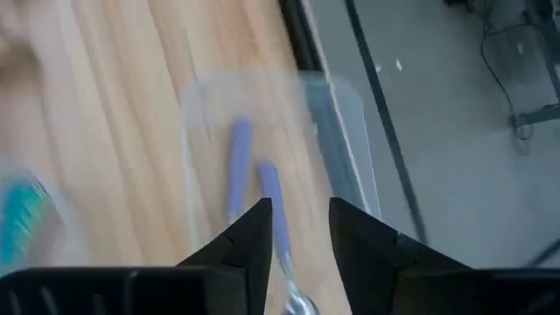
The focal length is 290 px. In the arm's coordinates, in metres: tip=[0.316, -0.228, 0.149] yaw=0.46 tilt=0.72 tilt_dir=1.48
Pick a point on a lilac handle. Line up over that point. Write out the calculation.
Lilac handle: at (271, 188)
Spot straight below the gripper: (215, 219)
Gap right in the image: about 0.051 m
Gap up in the image: about 0.029 m
Image right, in the arm's axes = (cos(yaw), sin(yaw)) = (cos(0.46), sin(0.46)) = (0.896, 0.444)
Image up, in the arm's axes = (-sin(yaw), cos(yaw)) = (-0.444, 0.896)
Move = gap right * image right + gap up * image up = 0.051 * (0.896, 0.444) + 0.029 * (-0.444, 0.896) = (0.033, 0.049) m
Goal = tip + move = (0.316, -0.228) + (0.033, 0.049) = (0.349, -0.179) m
Distance to move = sqrt(0.033^2 + 0.049^2) = 0.059 m
Lined up before the move (within 0.02 m)? 0.059 >= 0.02, so no
